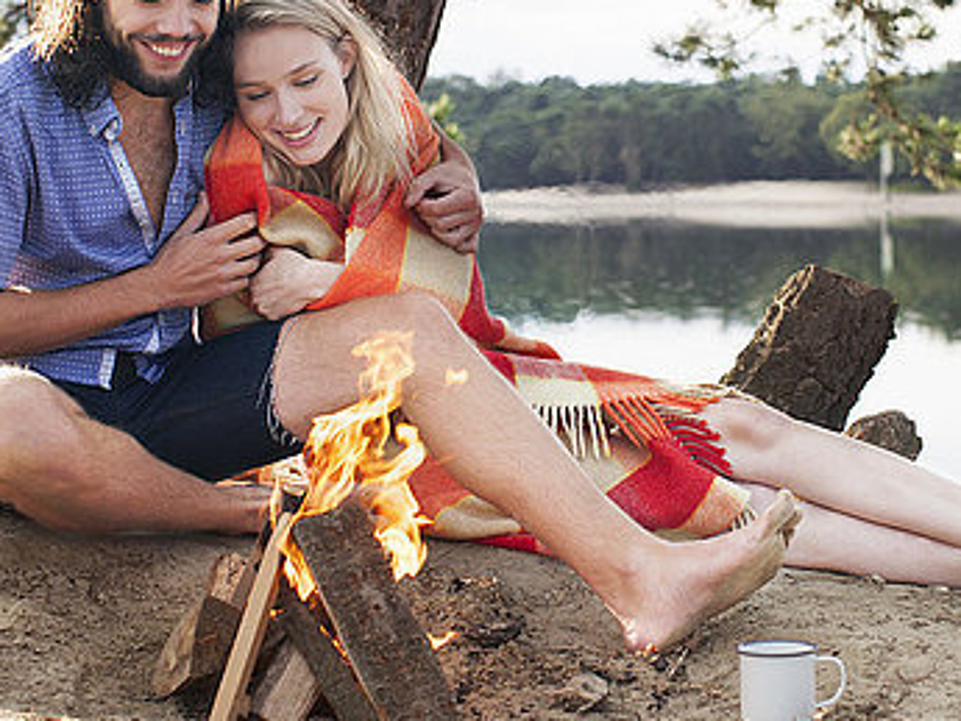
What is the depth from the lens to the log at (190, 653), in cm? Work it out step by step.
Opposite edges: (215, 597), (164, 698)
Actual span parallel to the image plane ≈ 19.3 cm
Span in pixels = sqrt((215 - 164)^2 + (698 - 597)^2) = 113 px
Focal length ≈ 1720 px
Distance = focal length * actual span / span in pixels = 1720 * 19.3 / 113 = 293.8 cm
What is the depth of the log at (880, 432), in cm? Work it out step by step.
Opposite edges: (850, 423), (923, 450)
Actual span parallel to the image plane ≈ 28.2 cm
Span in pixels = sqrt((923 - 850)^2 + (450 - 423)^2) = 78 px
Distance = focal length * actual span / span in pixels = 1720 * 28.2 / 78 = 621.8 cm
